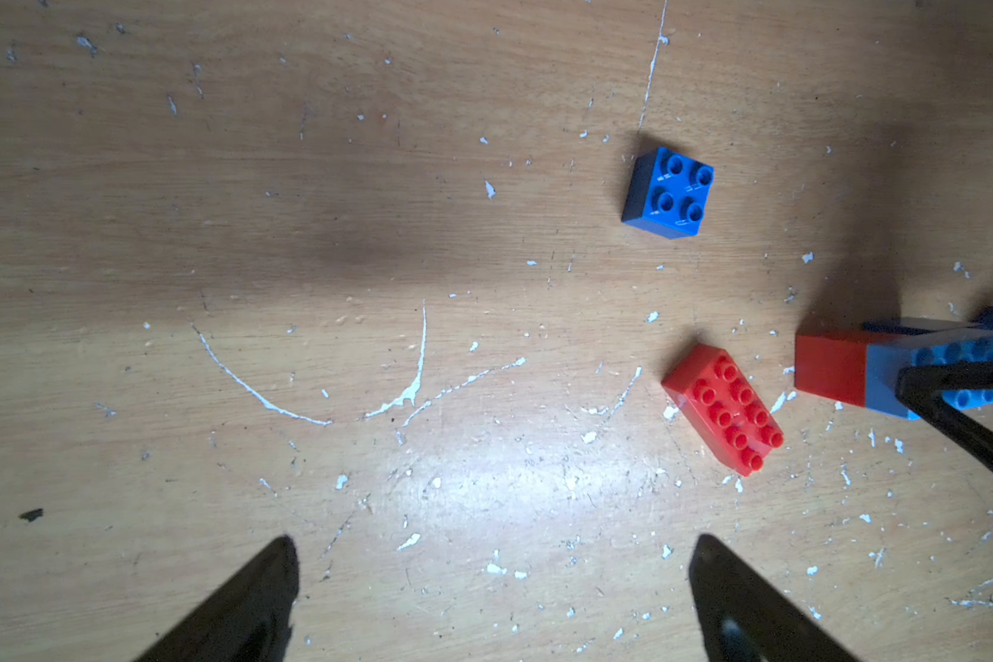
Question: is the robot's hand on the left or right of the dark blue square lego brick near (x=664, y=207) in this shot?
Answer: left

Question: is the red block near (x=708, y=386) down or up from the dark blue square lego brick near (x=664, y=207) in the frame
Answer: down

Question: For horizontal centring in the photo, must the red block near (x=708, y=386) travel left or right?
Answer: left

